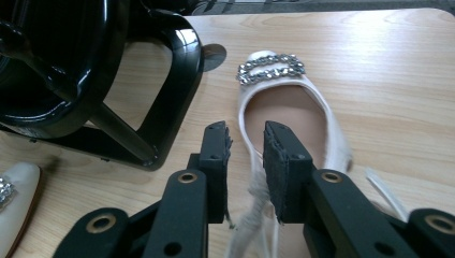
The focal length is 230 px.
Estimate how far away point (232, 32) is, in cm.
30.6
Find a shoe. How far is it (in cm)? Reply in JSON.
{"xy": [19, 180], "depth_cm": 22.7}
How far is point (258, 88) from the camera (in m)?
0.216
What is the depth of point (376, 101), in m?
0.205
